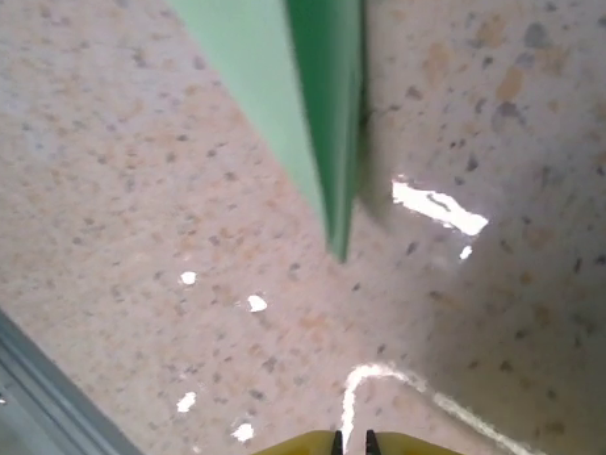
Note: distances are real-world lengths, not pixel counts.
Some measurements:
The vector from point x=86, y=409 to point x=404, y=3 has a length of 10 in.
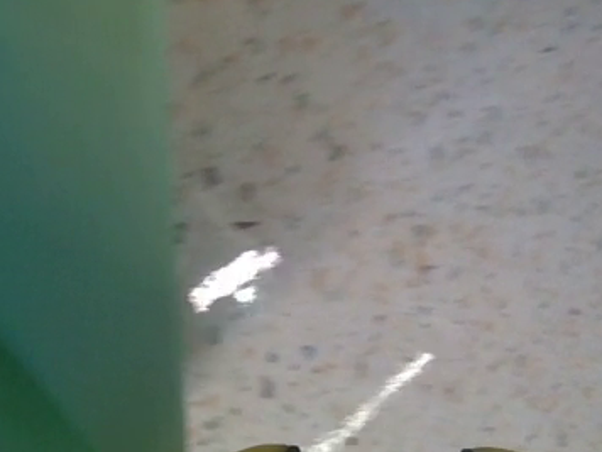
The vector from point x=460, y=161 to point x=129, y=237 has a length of 3 in.
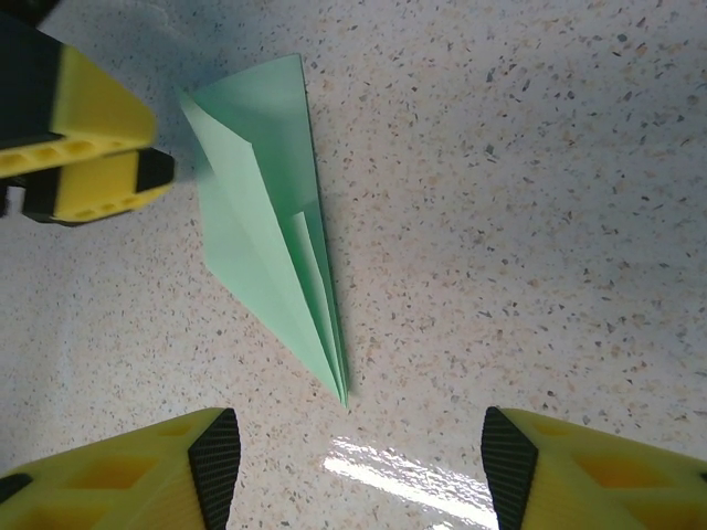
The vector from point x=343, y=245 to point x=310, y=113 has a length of 3 in.
